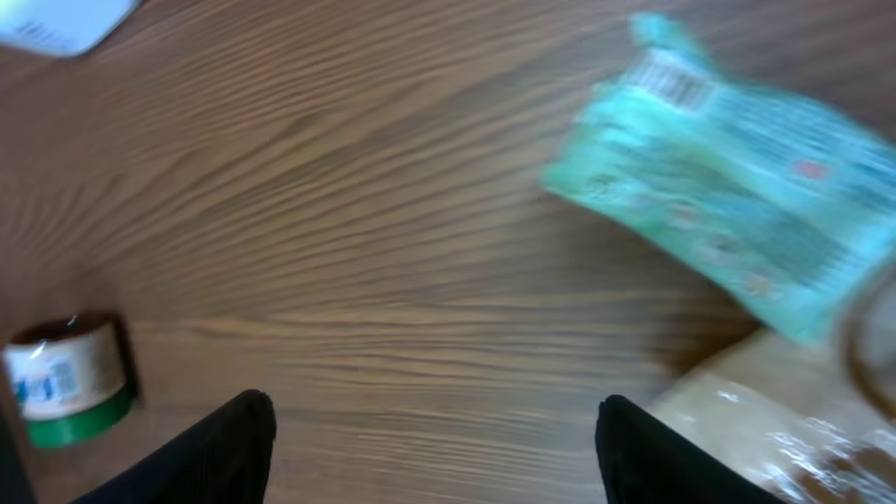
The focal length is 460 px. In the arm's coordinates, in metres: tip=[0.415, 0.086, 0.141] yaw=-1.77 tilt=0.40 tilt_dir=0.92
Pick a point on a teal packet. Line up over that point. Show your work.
Teal packet: pixel (725, 165)
Going straight down, the gripper lands at: (550, 250)
Offset right in the picture: about 0.066 m
Offset up in the picture: about 0.045 m
Picture right, in the arm's axes = (cos(yaw), sin(yaw)) = (cos(-1.77), sin(-1.77)) = (-0.198, -0.980)
Picture up, in the arm's axes = (-sin(yaw), cos(yaw)) = (0.980, -0.198)
Move = offset right * picture right + offset up * picture up = 0.066 * (-0.198, -0.980) + 0.045 * (0.980, -0.198) = (0.031, -0.074) m
Target = tip + move = (0.415, 0.086) + (0.031, -0.074) = (0.446, 0.012) m
Length of the move = sqrt(0.031^2 + (-0.074)^2) = 0.080 m
Lined up already (within 0.02 m)? 0.080 >= 0.02, so no
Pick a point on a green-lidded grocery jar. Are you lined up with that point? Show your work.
Green-lidded grocery jar: pixel (73, 392)
Going straight down, the gripper lands at: (550, 250)
Offset right in the picture: about -0.343 m
Offset up in the picture: about -0.135 m
Picture right, in the arm's axes = (cos(yaw), sin(yaw)) = (cos(-1.77), sin(-1.77)) = (-0.198, -0.980)
Picture up, in the arm's axes = (-sin(yaw), cos(yaw)) = (0.980, -0.198)
Move = offset right * picture right + offset up * picture up = -0.343 * (-0.198, -0.980) + (-0.135) * (0.980, -0.198) = (-0.064, 0.363) m
Target = tip + move = (0.415, 0.086) + (-0.064, 0.363) = (0.351, 0.449) m
Length of the move = sqrt((-0.064)^2 + 0.363^2) = 0.369 m
Lined up (within 0.02 m)? 0.369 >= 0.02, so no
